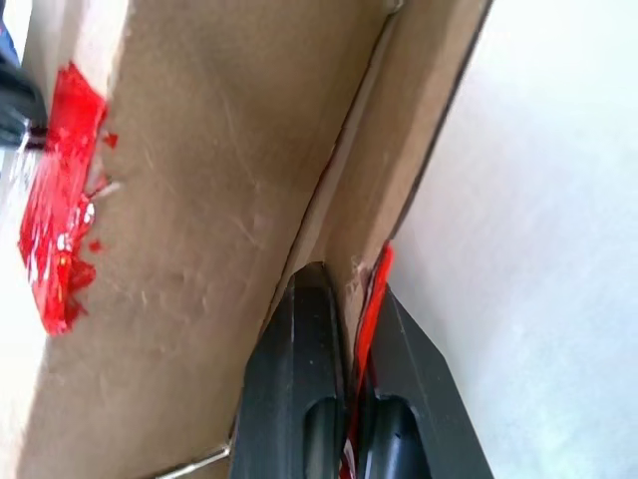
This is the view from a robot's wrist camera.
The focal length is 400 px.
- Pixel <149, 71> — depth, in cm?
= 6.4
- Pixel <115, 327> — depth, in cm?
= 8.0
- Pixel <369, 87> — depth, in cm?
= 10.0
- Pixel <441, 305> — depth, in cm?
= 10.5
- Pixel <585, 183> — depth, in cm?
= 8.6
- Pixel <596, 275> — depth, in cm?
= 8.4
